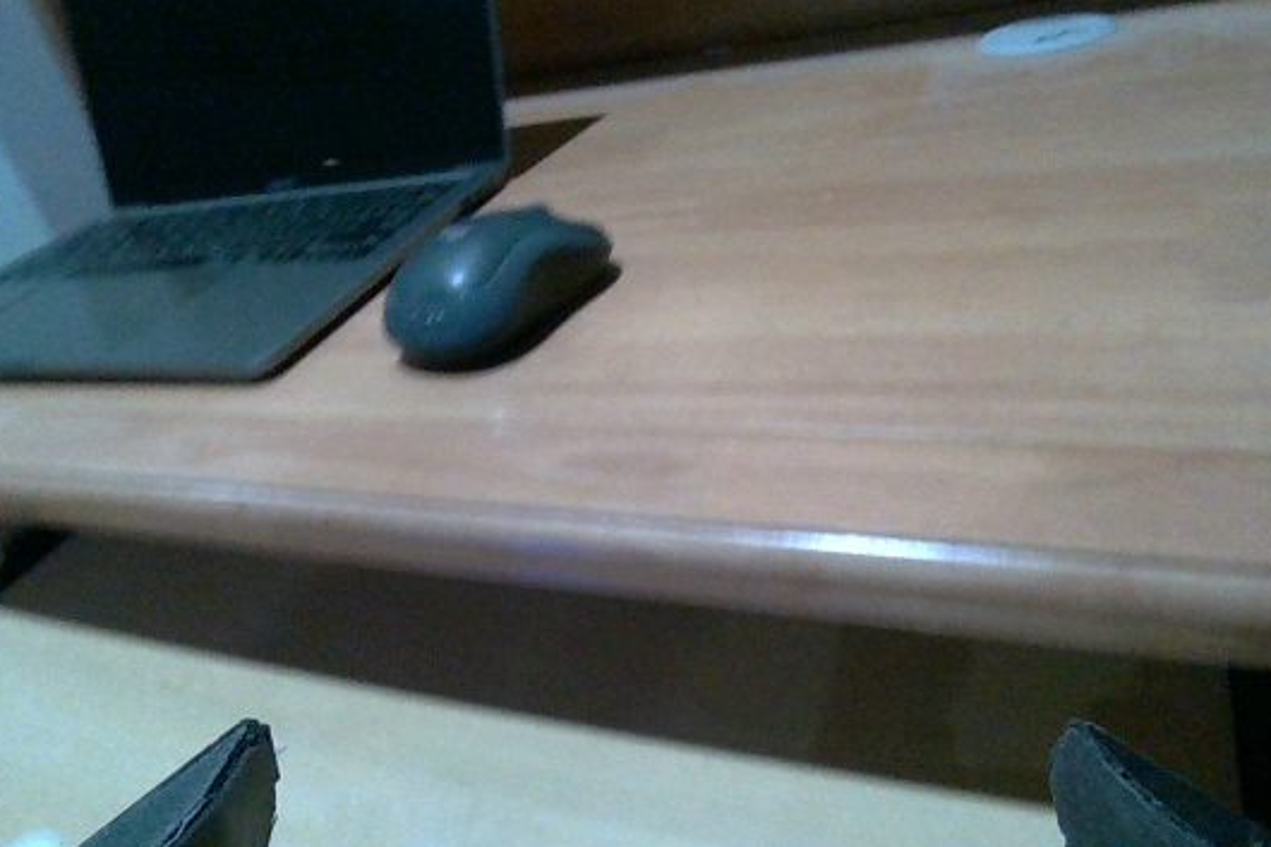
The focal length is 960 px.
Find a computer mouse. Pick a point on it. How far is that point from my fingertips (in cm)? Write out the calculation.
Where the fingertips would meet: pixel (653, 759), depth ≈ 10.0 cm
Computer mouse: pixel (485, 291), depth ≈ 32.0 cm
Ahead = object depth - fingertip depth = 32.0 - 10.0 = 22.0 cm
Right of the fingertips ≈ -3.9 cm
Down from the fingertips ≈ -10.7 cm
Distance = √(ahead² + right² + down²) = √(22.0² + (-3.9)² + (-10.7)²) = 24.8 cm
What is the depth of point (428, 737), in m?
0.30
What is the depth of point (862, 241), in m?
0.35
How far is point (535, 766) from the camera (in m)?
0.28
